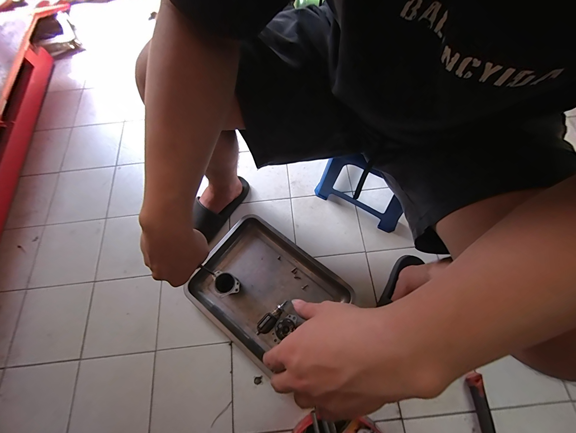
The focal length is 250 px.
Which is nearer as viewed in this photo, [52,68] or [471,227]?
[471,227]

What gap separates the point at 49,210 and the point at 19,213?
8.2cm

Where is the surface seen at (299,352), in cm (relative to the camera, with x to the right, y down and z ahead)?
(0.9, 11.5, 21.1)

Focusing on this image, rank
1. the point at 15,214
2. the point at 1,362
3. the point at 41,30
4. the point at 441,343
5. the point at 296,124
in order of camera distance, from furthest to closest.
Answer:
the point at 41,30
the point at 15,214
the point at 1,362
the point at 296,124
the point at 441,343

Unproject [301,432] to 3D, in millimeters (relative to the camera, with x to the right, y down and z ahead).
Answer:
(29, 458, 528)

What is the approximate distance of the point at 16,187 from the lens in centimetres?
80.2

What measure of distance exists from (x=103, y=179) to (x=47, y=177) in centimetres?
18.4

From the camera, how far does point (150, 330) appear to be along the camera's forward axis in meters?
0.667

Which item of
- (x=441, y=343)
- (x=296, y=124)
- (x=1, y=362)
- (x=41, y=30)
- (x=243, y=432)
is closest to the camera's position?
(x=441, y=343)

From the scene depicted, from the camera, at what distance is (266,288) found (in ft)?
2.269

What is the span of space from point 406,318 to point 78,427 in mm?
835

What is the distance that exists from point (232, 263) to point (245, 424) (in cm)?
37.9

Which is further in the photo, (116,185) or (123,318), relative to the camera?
(116,185)

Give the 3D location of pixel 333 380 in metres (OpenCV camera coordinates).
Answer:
(0.035, 0.124, 0.188)

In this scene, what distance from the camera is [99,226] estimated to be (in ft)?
2.539

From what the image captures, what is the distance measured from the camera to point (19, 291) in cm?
71.5

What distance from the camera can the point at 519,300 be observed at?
0.525 ft

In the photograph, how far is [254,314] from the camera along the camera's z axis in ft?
2.194

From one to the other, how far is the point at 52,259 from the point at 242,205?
1.914 ft

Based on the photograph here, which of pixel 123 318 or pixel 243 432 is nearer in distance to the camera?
pixel 243 432

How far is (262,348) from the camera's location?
2.088ft

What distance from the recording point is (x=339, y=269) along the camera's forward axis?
0.703m

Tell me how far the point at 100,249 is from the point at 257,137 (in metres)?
0.641
